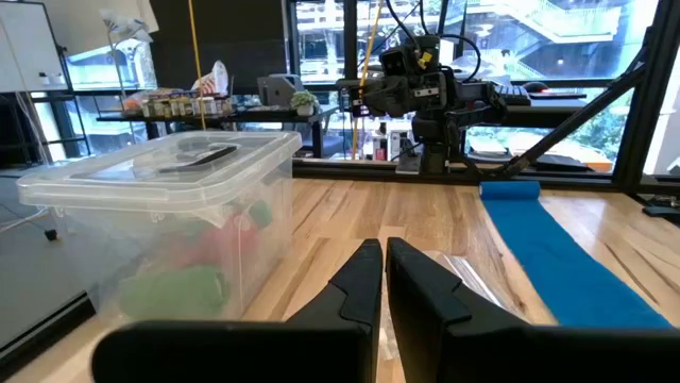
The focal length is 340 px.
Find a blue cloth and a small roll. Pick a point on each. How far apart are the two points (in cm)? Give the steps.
Blue cloth: pixel (591, 301), depth ≈ 34.8 cm
Small roll: pixel (494, 189), depth ≈ 61.2 cm
Difference in the image plane ≈ 11.9 cm
Depth difference = 61.2 - 34.8 = 26.4 cm
Straight-line distance = sqrt(difference in the image plane^2 + depth difference^2) = sqrt(11.9^2 + 26.4^2) = 29.0 cm
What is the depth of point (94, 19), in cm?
354.9
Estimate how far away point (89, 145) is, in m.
4.02
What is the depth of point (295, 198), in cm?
62.4
